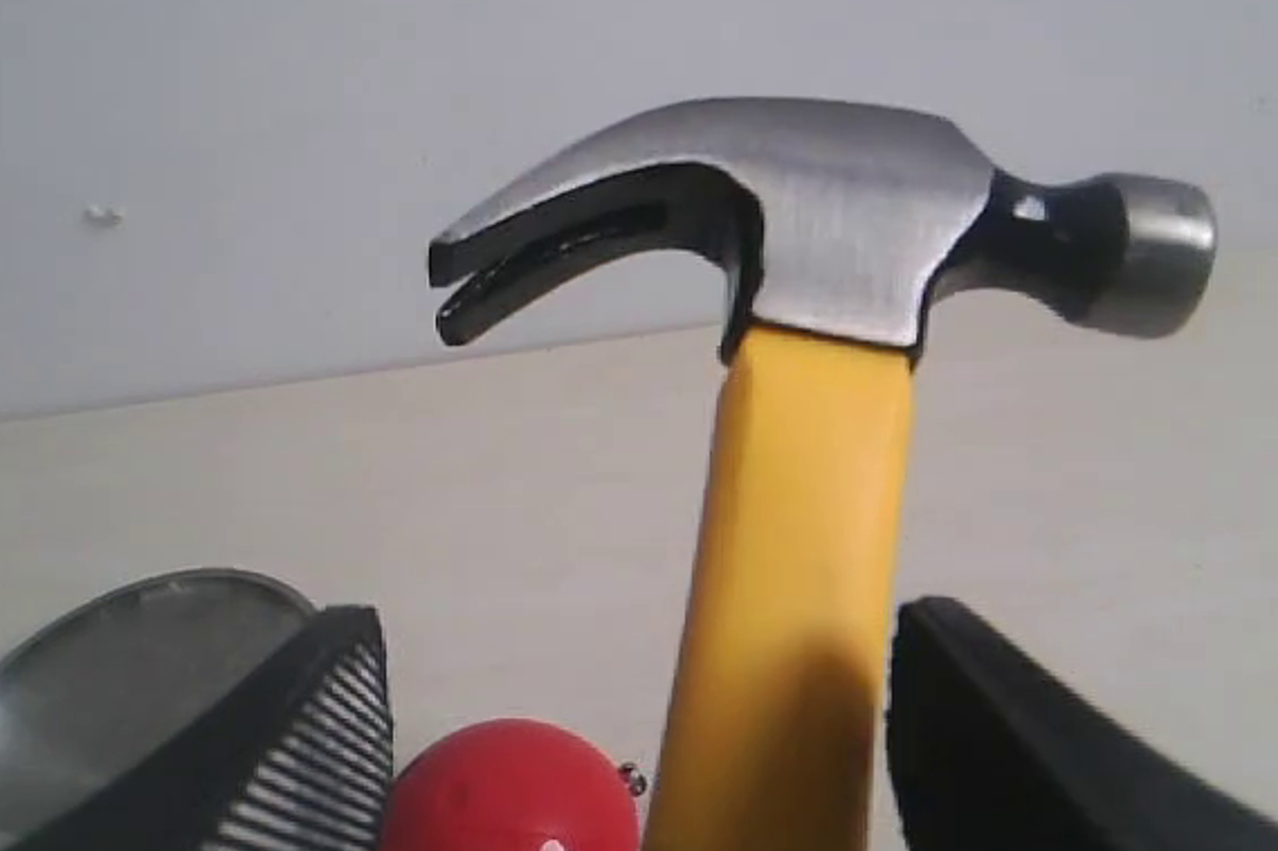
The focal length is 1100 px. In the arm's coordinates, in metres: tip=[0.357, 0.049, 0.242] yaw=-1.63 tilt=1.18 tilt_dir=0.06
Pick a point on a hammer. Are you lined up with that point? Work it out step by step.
Hammer: at (843, 216)
Spot straight below the gripper: below the picture
Gap right in the picture ~ 0.031 m
Gap up in the picture ~ 0.043 m
Picture right, in the arm's axes = (cos(yaw), sin(yaw)) = (cos(-1.63), sin(-1.63)) = (-0.059, -0.998)
Picture up, in the arm's axes = (-sin(yaw), cos(yaw)) = (0.998, -0.059)
Move = gap right * picture right + gap up * picture up = 0.031 * (-0.059, -0.998) + 0.043 * (0.998, -0.059) = (0.041, -0.033) m
Target = tip + move = (0.357, 0.049) + (0.041, -0.033) = (0.398, 0.016) m
Length of the move = sqrt(0.041**2 + (-0.033)**2) = 0.053 m
Lined up (within 0.02 m)? 0.053 >= 0.02, so no
